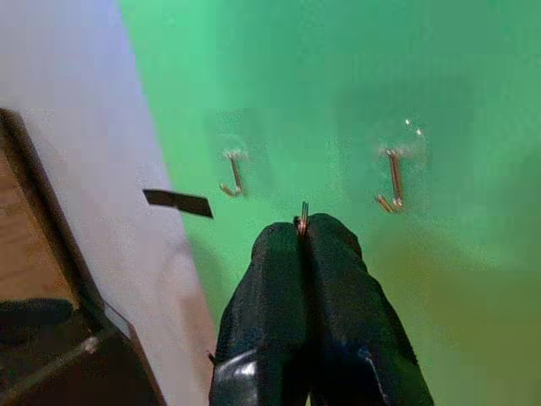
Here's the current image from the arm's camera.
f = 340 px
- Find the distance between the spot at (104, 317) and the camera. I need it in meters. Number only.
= 0.621
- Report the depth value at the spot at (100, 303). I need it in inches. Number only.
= 26.4
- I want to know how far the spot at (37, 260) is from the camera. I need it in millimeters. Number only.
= 612
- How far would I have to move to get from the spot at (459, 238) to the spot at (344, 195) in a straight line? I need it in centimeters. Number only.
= 5.1
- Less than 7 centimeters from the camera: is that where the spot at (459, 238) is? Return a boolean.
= False
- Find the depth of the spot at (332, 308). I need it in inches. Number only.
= 2.4
